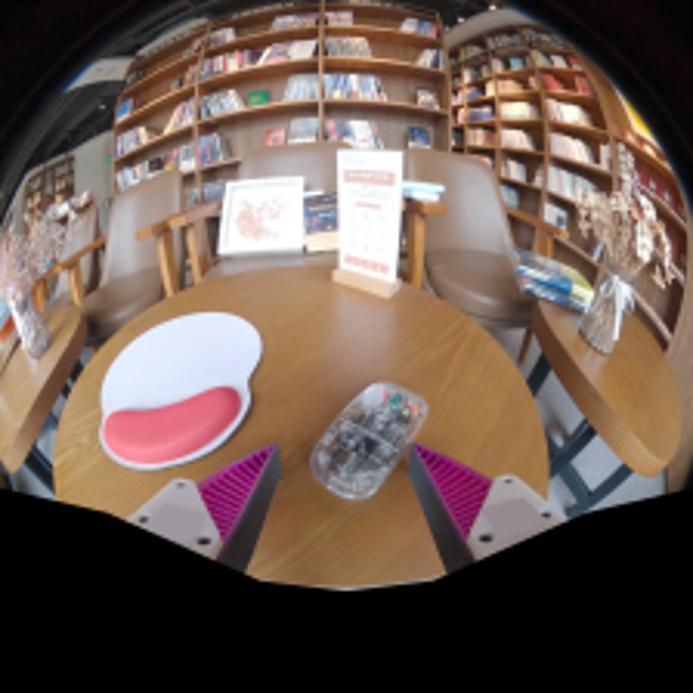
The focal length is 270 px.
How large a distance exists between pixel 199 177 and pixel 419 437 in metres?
2.122

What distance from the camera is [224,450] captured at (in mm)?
206

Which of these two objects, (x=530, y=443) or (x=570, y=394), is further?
(x=570, y=394)

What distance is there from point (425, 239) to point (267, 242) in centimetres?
57.2

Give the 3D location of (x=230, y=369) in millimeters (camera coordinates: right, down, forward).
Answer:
(-128, 27, 279)

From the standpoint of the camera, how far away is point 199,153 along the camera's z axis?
52.14 inches

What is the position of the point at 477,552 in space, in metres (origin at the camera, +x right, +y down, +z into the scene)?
(0.039, 0.062, 0.055)

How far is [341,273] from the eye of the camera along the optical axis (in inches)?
17.20

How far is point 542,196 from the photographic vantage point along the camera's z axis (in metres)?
1.606

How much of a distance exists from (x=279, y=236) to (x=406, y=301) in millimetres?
634

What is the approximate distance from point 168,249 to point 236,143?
1528 millimetres

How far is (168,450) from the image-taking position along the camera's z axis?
0.594ft

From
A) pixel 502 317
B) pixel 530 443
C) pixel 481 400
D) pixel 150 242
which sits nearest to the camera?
pixel 530 443

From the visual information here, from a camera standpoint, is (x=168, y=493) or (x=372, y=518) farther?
(x=372, y=518)

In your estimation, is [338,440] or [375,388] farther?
[375,388]

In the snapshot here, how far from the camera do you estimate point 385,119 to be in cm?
148.1

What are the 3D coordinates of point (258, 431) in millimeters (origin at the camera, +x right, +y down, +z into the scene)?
(-78, 76, 223)

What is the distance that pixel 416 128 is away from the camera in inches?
56.31

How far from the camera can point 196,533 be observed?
2.41 inches

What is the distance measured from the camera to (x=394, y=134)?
1570 millimetres

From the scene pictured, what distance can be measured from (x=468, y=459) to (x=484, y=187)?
1129mm

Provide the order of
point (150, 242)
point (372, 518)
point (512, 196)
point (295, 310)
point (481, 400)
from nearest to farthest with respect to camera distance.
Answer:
point (372, 518) < point (481, 400) < point (295, 310) < point (150, 242) < point (512, 196)

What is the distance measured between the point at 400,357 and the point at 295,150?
3.179 ft
